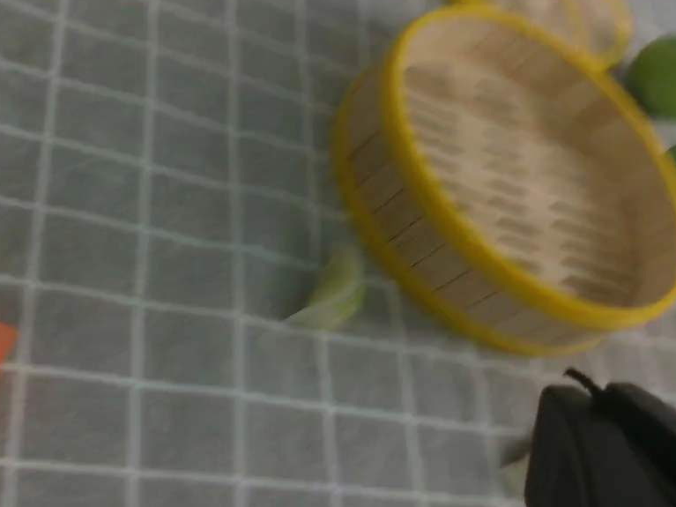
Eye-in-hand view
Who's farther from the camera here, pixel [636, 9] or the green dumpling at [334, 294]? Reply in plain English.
Pixel [636, 9] is further.
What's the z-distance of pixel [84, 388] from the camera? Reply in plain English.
It's 319 millimetres away.
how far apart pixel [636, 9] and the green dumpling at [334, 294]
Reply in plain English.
My estimate is 407 millimetres.
